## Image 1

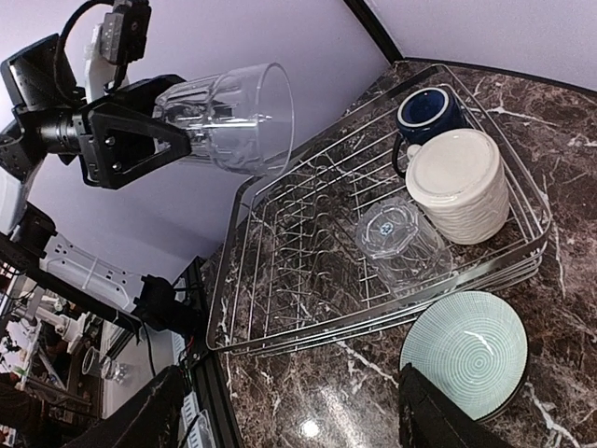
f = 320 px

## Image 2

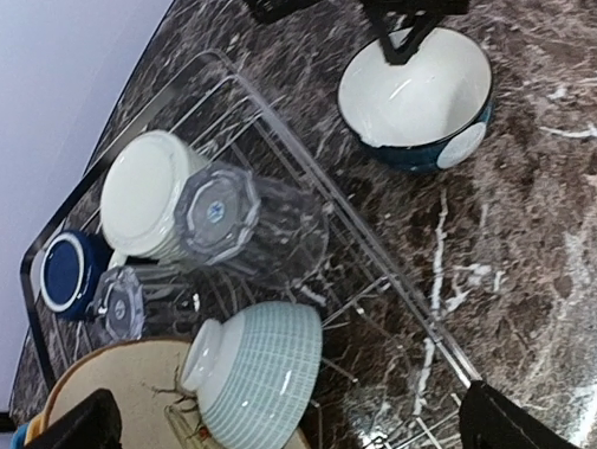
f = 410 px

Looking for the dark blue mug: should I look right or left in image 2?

left

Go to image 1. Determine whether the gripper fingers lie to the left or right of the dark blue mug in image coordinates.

left

